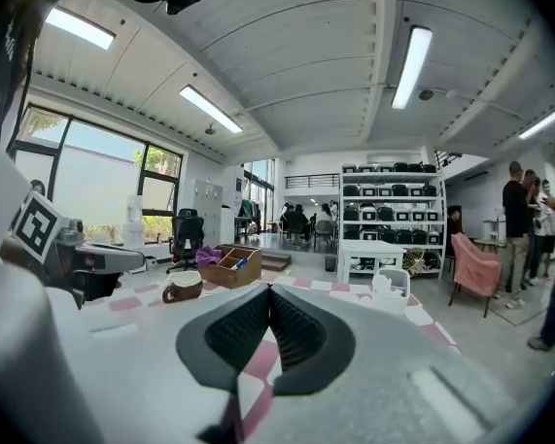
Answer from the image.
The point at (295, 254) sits 339.2 centimetres from the camera.
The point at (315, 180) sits 564.6 centimetres from the camera.
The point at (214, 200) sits 337.6 centimetres from the camera.
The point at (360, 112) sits 197.3 centimetres from the camera.
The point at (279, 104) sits 197.9 centimetres from the camera.
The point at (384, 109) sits 176.1 centimetres from the camera.
